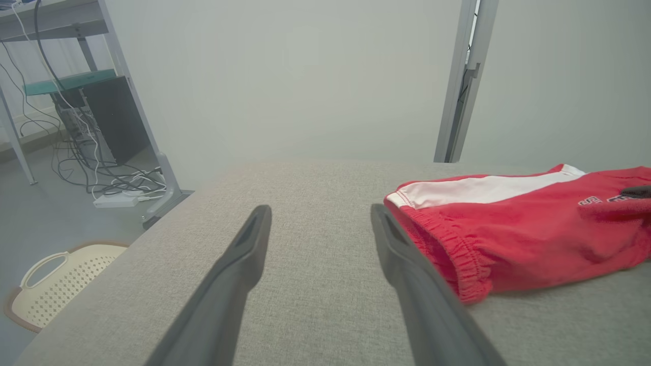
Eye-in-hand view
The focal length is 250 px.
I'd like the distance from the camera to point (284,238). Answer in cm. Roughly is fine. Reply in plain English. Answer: It's roughly 28cm from the lens.
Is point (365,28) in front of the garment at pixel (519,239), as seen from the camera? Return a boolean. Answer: false
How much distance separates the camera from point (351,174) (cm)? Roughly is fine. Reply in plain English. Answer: Estimated at 41cm.
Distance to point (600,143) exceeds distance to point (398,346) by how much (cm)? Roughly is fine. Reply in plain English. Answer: Roughly 43cm.
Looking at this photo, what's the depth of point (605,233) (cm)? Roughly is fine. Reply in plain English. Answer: Looks like 20cm.
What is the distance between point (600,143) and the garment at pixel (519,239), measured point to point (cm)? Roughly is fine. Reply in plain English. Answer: Around 73cm.
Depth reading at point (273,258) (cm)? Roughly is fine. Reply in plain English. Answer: 26cm or so.
